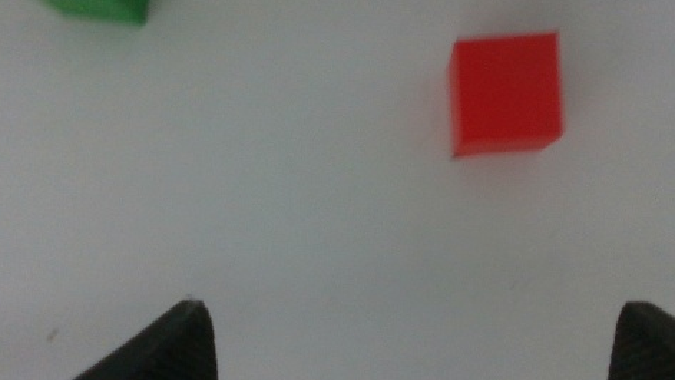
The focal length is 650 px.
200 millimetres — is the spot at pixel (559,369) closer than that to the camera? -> No
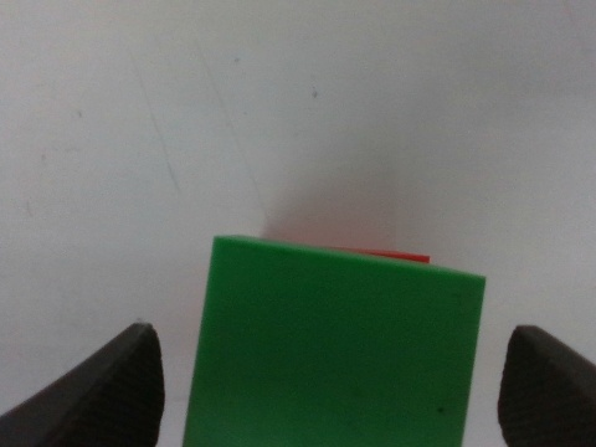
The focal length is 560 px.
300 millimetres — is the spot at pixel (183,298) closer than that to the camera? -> Yes
